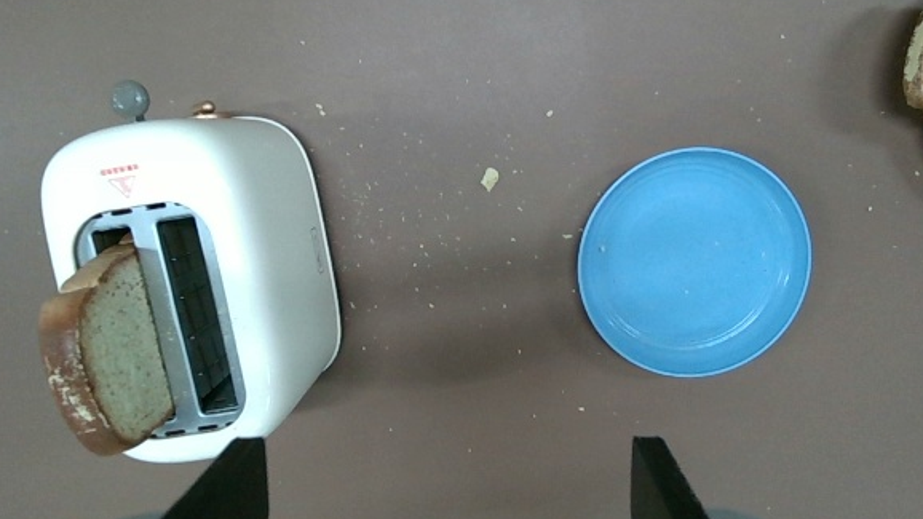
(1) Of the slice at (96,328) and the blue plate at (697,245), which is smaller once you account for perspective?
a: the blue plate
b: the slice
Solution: b
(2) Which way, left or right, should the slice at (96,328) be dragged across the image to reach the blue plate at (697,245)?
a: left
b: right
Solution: b
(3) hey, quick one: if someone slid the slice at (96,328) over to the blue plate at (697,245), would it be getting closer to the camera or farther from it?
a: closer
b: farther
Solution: b
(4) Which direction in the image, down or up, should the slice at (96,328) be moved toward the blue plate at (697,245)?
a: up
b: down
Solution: a
